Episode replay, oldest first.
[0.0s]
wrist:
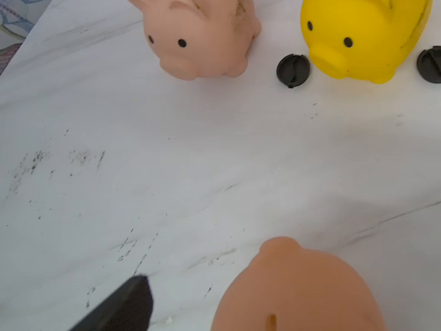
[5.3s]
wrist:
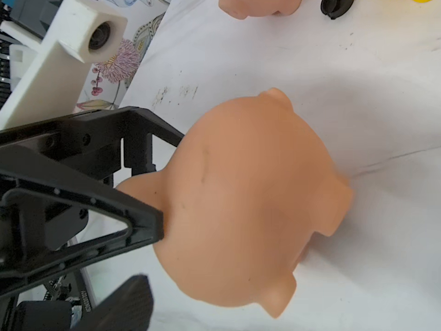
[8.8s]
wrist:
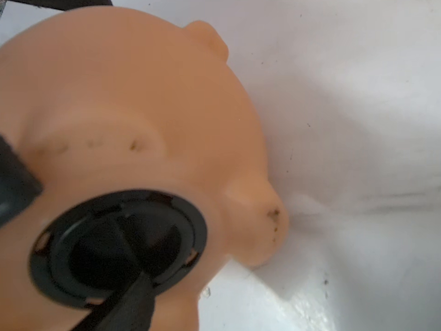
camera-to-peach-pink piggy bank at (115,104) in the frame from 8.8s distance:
8.0 centimeters
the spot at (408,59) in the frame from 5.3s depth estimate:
19.5 centimeters
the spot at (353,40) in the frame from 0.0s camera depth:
20.5 centimeters
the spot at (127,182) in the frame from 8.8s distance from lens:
8.4 centimeters
